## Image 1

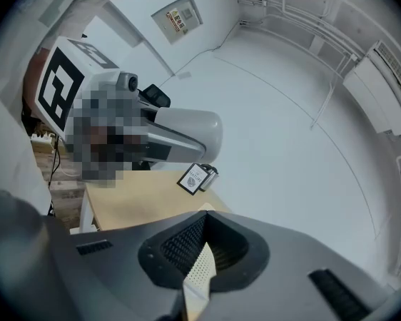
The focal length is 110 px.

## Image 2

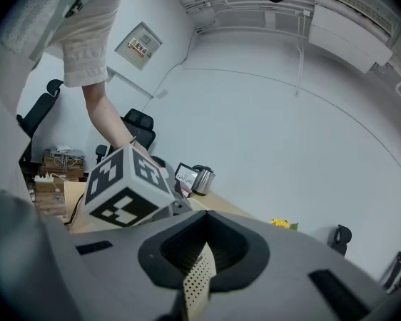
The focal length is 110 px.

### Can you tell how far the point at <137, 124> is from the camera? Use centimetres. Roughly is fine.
120

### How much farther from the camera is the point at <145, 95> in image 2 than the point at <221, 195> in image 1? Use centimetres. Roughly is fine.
27

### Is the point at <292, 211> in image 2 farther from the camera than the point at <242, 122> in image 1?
Nope.

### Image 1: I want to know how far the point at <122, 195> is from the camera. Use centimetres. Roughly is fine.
36

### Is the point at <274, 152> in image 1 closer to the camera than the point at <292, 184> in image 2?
Nope.

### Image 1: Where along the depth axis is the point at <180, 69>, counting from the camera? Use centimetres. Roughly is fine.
131

